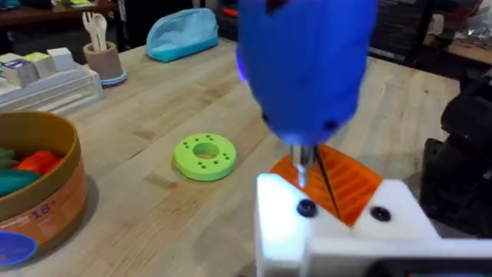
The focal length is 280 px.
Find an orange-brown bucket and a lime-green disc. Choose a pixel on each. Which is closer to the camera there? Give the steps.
Orange-brown bucket: at (41, 210), depth ≈ 24.7 cm
Lime-green disc: at (205, 155), depth ≈ 42.3 cm
Compare the depths: 24.7 < 42.3
Closer: orange-brown bucket
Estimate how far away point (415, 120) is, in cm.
57.8
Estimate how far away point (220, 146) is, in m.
0.42
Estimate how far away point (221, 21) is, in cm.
82.8
